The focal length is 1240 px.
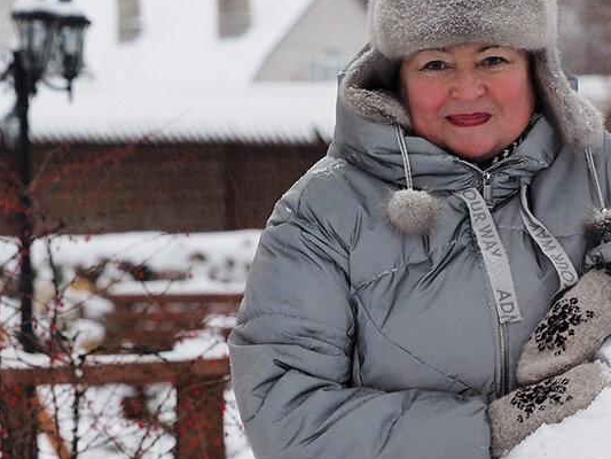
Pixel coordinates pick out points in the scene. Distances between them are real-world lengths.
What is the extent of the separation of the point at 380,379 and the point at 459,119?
0.48m

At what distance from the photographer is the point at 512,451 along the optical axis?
6.37 ft

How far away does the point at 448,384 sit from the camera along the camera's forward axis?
2.07m

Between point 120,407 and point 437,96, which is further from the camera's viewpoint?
point 120,407

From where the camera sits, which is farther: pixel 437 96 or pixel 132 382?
pixel 132 382

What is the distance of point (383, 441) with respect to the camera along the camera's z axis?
195cm

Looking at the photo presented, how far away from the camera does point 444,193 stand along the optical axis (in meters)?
2.18

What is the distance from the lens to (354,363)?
6.96 feet

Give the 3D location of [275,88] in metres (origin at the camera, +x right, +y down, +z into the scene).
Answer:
(-0.37, -1.77, 15.69)

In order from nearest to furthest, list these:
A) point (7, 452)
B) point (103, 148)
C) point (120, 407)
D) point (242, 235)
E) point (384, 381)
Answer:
1. point (384, 381)
2. point (7, 452)
3. point (120, 407)
4. point (242, 235)
5. point (103, 148)

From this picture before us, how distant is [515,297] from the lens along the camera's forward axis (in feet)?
6.80

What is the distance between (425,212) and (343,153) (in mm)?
260

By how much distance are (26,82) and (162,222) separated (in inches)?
333

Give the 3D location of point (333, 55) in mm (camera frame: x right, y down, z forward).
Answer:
(695, -4405, 31403)

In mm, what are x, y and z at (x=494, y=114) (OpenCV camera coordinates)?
(338, -205, 2197)

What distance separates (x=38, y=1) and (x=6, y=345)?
4336 millimetres

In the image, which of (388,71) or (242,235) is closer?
(388,71)

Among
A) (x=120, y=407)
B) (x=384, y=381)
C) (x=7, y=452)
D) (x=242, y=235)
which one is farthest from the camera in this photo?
(x=242, y=235)

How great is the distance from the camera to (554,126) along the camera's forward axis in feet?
7.34

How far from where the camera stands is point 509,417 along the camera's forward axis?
1951mm

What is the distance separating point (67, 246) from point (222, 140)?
16.8 ft

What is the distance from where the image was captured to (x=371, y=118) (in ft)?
7.29

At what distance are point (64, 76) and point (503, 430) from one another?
20.2 ft
